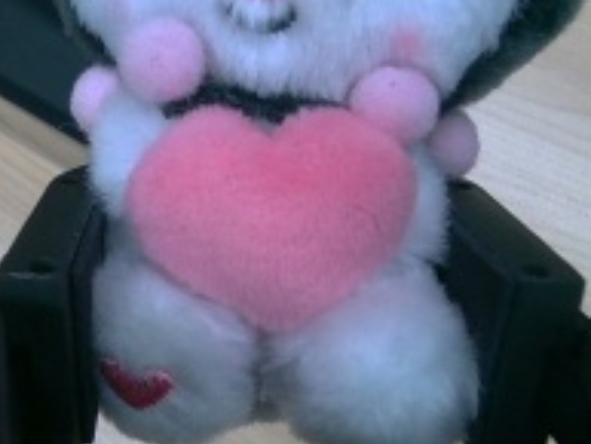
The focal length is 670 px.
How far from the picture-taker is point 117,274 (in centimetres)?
8.1

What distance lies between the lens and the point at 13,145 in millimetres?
304

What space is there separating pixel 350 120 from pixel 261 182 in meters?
0.013

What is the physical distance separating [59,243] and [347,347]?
0.036 meters

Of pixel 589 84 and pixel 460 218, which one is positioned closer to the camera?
pixel 460 218

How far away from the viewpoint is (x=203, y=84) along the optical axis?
7.7cm

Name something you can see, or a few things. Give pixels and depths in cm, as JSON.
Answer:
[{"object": "plush toy", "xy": [286, 133], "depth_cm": 7.5}]

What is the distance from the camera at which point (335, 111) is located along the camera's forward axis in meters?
0.077

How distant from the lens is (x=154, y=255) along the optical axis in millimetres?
77

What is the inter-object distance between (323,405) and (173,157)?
0.105 ft

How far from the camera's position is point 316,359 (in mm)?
76

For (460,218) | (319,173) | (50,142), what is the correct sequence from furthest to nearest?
(50,142)
(460,218)
(319,173)

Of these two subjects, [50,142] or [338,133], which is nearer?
[338,133]

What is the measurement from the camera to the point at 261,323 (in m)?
0.077

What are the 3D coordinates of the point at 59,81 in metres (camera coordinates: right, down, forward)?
(-0.114, -0.068, 0.307)

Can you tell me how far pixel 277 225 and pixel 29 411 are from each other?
0.036 meters

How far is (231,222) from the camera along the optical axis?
0.071 metres

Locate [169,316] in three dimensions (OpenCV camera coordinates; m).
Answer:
(-0.015, 0.011, 0.076)
